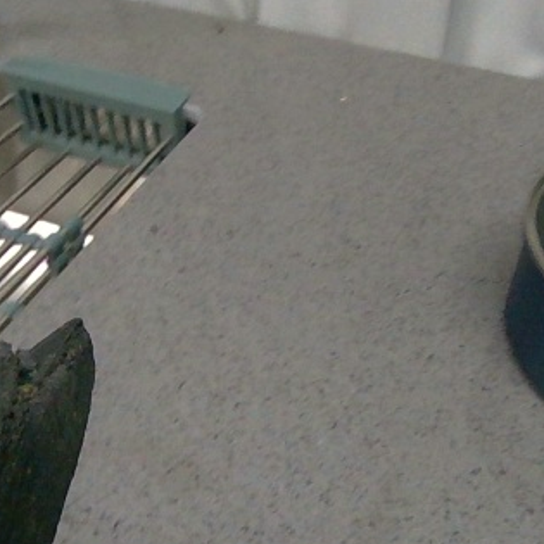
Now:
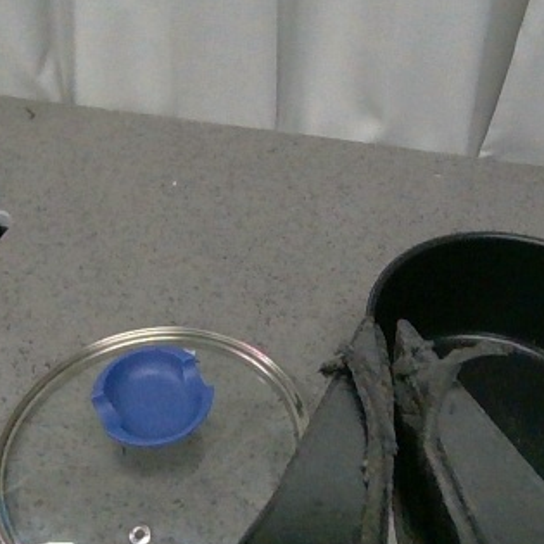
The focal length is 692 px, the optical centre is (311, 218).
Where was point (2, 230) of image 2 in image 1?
[192, 125]
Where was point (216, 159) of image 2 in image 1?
[384, 81]
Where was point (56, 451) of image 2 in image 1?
[235, 299]
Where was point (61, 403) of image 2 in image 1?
[240, 263]
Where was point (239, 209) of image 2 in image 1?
[402, 126]
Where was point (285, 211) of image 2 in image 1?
[446, 132]
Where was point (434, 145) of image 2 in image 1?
out of view
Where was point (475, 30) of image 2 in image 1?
out of view
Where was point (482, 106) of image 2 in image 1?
out of view
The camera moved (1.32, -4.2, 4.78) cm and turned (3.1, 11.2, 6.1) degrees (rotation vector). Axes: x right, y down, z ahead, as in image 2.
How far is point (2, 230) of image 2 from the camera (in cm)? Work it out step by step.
Same point in image 1: (192, 125)
Lens distortion: small
With the camera's turn undone = (192, 125) rotated by (-3.1, -11.2, -6.1) degrees = (39, 180)
Parallax in y = 180 - 230 = -50 px
Pixels from centre = 180 - 218 = -38 px
Depth = (focal length * move down - pixels from centre * move ahead) / parallax = (692 * (-4.2) - (-38) * 4.78) / (-50) = (-2906.4 - (-181.64)) / (-50) = -2724.76 / (-50) = 54.5 cm
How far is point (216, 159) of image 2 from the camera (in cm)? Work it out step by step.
Same point in image 1: (384, 81)
Lens distortion: small
With the camera's turn undone = (384, 81) rotated by (-3.1, -11.2, -6.1) degrees = (236, 120)
Parallax in y = 120 - 159 = -39 px
Pixels from centre = 120 - 218 = -98 px
Depth = (focal length * move down - pixels from centre * move ahead) / parallax = (692 * (-4.2) - (-98) * 4.78) / (-39) = (-2906.4 - (-468.44)) / (-39) = -2437.96 / (-39) = 62.5 cm
